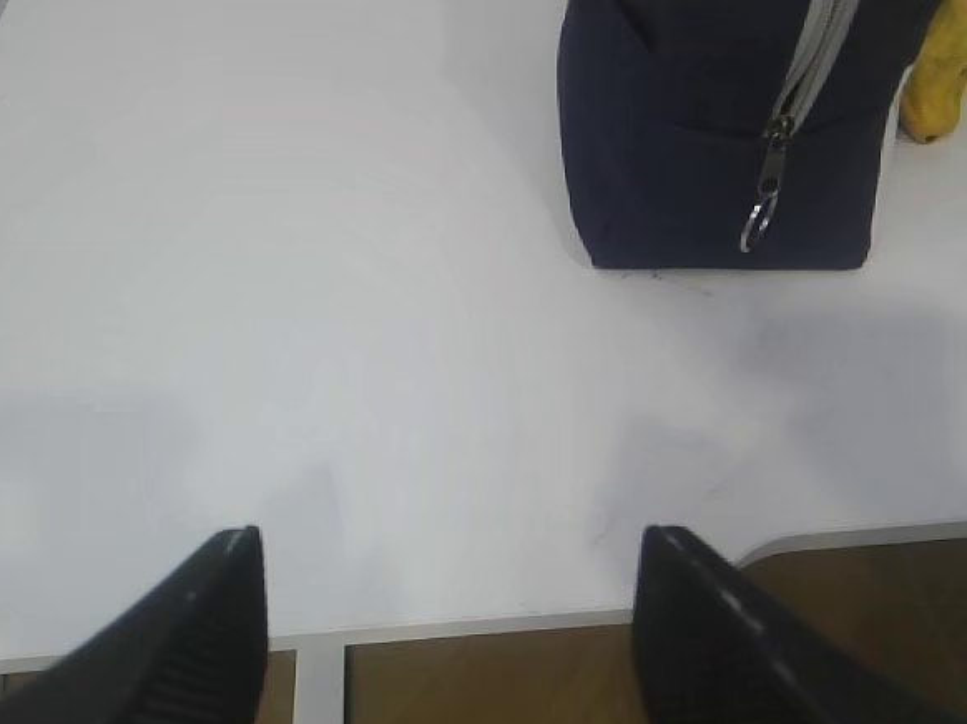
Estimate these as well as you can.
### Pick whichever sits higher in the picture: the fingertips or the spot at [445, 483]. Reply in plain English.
The spot at [445, 483] is higher in the picture.

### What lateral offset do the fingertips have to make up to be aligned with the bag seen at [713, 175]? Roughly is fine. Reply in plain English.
Lining my fingers up with the bag takes a sideways move of 100mm to the right.

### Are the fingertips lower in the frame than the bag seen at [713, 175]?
Yes.

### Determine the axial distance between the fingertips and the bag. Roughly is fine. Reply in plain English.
The along-axis distance from the fingertips to the bag works out to 211mm.

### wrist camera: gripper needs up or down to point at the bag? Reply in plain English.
The gripper, to aim squarely at the bag, must move in the image up.

